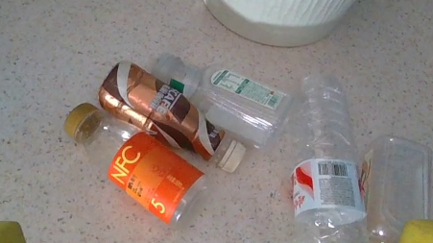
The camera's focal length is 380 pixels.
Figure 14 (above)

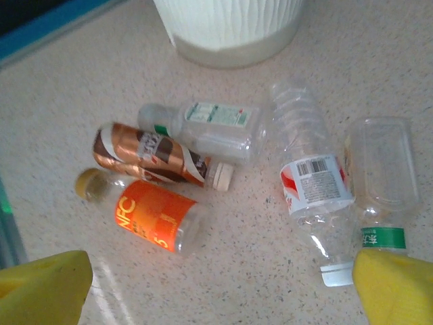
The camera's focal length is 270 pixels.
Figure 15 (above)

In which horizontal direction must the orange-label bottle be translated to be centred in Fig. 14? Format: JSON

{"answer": "right"}

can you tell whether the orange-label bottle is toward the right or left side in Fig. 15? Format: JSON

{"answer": "left"}

